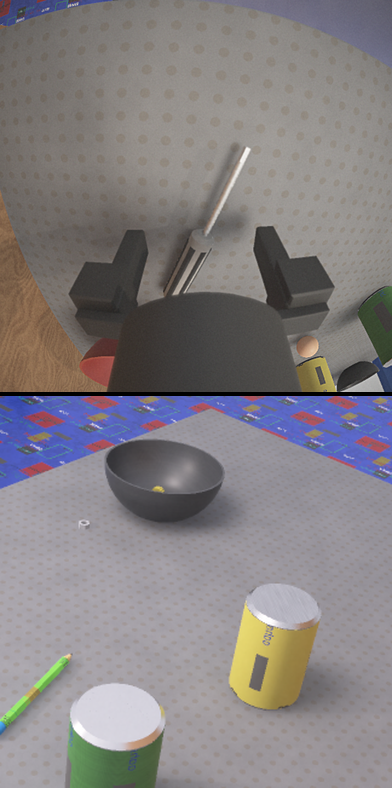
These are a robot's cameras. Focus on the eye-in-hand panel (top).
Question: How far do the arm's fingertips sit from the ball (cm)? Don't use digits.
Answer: Twenty-seven centimetres.

